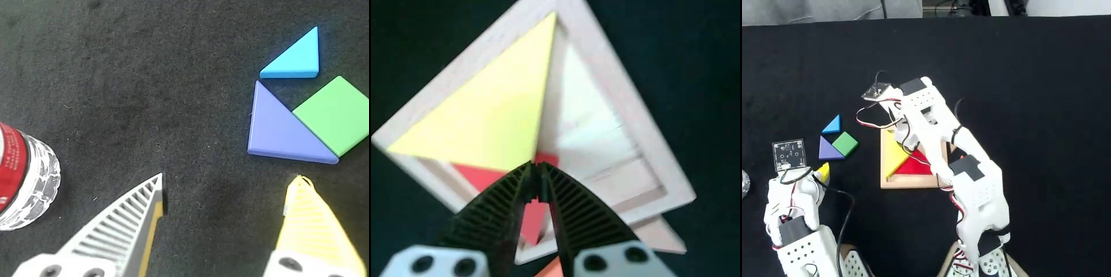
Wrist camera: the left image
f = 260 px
Prompt: How far back from the lens is the surface at x=262, y=194 in millimeters?
Response: 148 mm

Prompt: Distance of the purple triangle at x=277, y=136 from the lens in millimeters?
Response: 147 mm

Prompt: What's the range from the camera to the green square at x=334, y=115 in millimeters?
Response: 143 mm

Prompt: distance the purple triangle at x=277, y=136 and the green square at x=334, y=115
(Unit: millimeters)
Response: 32 mm

Prompt: Depth reading at the red label at x=23, y=174 in millimeters?
Response: 140 mm

